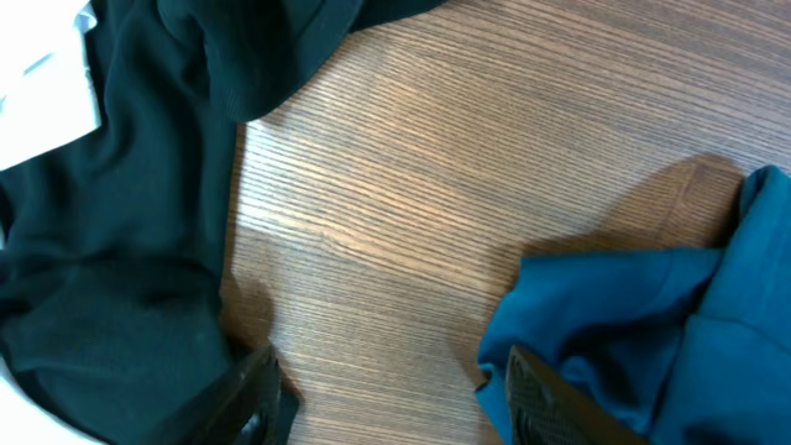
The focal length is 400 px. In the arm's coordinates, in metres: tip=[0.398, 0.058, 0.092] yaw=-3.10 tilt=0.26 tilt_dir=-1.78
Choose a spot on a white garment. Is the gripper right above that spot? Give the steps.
White garment: at (47, 97)
Spot straight below the gripper: (380, 250)
Offset right in the image ≈ -0.134 m
Offset up in the image ≈ 0.070 m
Image right, in the arm's axes = (cos(yaw), sin(yaw)) = (cos(-3.10), sin(-3.10)) = (-0.999, -0.042)
Image up, in the arm's axes = (-sin(yaw), cos(yaw)) = (0.042, -0.999)
Move = offset right · image right + offset up · image up = -0.134 · (-0.999, -0.042) + 0.070 · (0.042, -0.999) = (0.137, -0.064) m
New position = tip + move = (0.398, 0.058) + (0.137, -0.064) = (0.535, -0.006) m
Length of the move = √(0.137² + (-0.064)²) = 0.151 m
Lined up (within 0.02 m)? 0.151 ≥ 0.02, so no
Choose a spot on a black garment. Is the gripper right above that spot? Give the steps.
Black garment: at (114, 204)
Spot straight below the gripper: (380, 250)
Offset right in the image ≈ -0.115 m
Offset up in the image ≈ 0.025 m
Image right, in the arm's axes = (cos(yaw), sin(yaw)) = (cos(-3.10), sin(-3.10)) = (-0.999, -0.042)
Image up, in the arm's axes = (-sin(yaw), cos(yaw)) = (0.042, -0.999)
Move = offset right · image right + offset up · image up = -0.115 · (-0.999, -0.042) + 0.025 · (0.042, -0.999) = (0.116, -0.020) m
New position = tip + move = (0.398, 0.058) + (0.116, -0.020) = (0.514, 0.038) m
Length of the move = √(0.116² + (-0.020)²) = 0.118 m
Lined up (within 0.02 m)? 0.118 ≥ 0.02, so no
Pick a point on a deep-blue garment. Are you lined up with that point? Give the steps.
Deep-blue garment: at (658, 326)
Spot straight below the gripper: (380, 250)
Offset right in the image ≈ 0.140 m
Offset up in the image ≈ -0.038 m
Image right, in the arm's axes = (cos(yaw), sin(yaw)) = (cos(-3.10), sin(-3.10)) = (-0.999, -0.042)
Image up, in the arm's axes = (-sin(yaw), cos(yaw)) = (0.042, -0.999)
Move = offset right · image right + offset up · image up = 0.140 · (-0.999, -0.042) + (-0.038) · (0.042, -0.999) = (-0.141, 0.032) m
New position = tip + move = (0.398, 0.058) + (-0.141, 0.032) = (0.257, 0.090) m
Length of the move = √((-0.141)² + 0.032²) = 0.145 m
Lined up (within 0.02 m)? 0.145 ≥ 0.02, so no
